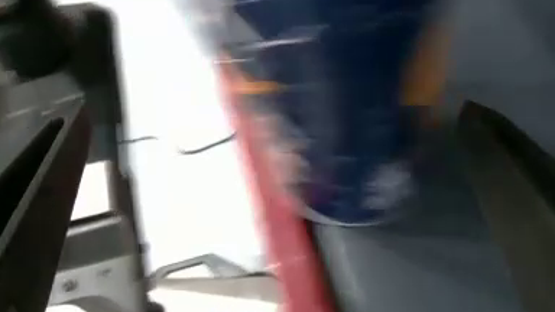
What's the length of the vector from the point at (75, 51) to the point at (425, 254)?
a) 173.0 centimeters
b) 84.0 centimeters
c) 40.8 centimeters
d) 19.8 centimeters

c

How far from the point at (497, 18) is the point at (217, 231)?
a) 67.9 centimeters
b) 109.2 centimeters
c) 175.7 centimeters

b

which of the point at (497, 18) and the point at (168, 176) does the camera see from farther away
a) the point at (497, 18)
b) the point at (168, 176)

b

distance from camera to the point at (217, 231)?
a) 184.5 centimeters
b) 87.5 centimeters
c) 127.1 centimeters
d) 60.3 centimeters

c

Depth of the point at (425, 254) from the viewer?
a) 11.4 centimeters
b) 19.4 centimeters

b

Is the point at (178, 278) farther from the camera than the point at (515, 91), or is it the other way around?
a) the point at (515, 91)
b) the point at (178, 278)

b

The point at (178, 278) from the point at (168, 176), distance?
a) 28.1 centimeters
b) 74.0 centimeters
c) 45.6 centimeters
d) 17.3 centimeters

c

